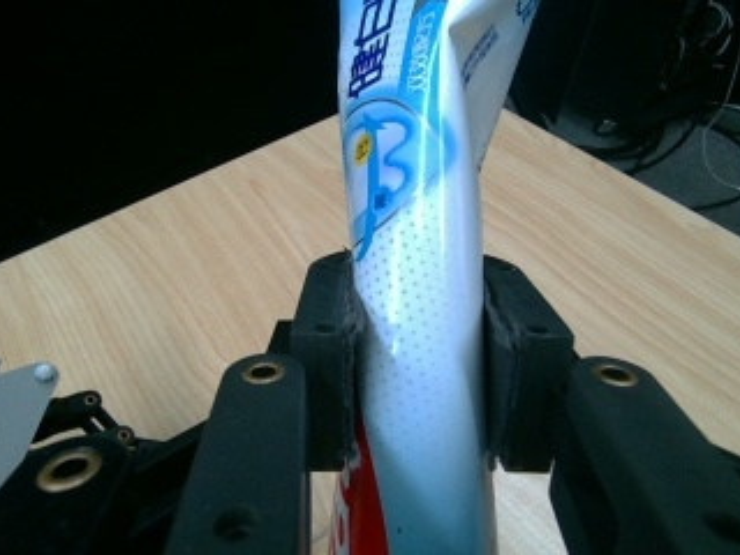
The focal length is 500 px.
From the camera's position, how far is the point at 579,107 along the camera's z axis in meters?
1.375

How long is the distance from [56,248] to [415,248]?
0.378 m

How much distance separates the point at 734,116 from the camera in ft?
4.841

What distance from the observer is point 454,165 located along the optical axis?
0.281 ft

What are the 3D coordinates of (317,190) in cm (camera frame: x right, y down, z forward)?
(-4.1, -6.9, 40.1)

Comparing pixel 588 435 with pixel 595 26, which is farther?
pixel 595 26

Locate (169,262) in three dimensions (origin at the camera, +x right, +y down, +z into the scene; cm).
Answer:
(-14.3, -1.1, 35.9)

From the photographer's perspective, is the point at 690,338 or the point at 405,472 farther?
the point at 690,338

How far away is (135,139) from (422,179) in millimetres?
527

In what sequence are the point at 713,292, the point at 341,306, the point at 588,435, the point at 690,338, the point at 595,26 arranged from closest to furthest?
the point at 588,435 < the point at 341,306 < the point at 690,338 < the point at 713,292 < the point at 595,26

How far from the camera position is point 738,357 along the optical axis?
28.7 cm

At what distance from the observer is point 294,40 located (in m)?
0.574

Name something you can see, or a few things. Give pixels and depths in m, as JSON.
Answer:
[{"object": "tube", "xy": [417, 232], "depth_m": 0.085}]

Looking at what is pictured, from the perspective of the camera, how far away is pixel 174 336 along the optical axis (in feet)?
1.040

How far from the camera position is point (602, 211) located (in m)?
0.370

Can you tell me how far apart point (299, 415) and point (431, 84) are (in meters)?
0.059

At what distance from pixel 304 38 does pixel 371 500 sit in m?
0.593

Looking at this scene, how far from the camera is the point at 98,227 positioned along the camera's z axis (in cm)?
38.7
